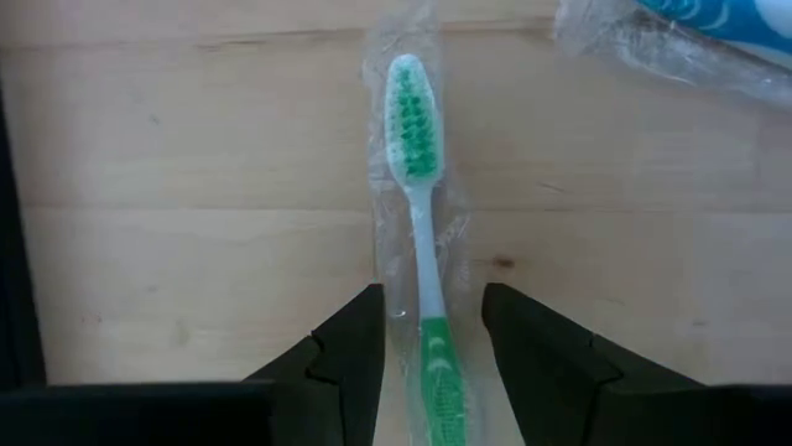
Suppose the image were accidentally flipped horizontally. Would the blue-and-white toothbrush near (749,24) then show up to the right or left of the green-handled toothbrush near (413,124)?
[A] left
[B] right

A

With respect to the blue-and-white toothbrush near (749,24), does a rightward slide of the gripper in the camera image move it away from it or toward it?
[A] away from it
[B] toward it

B

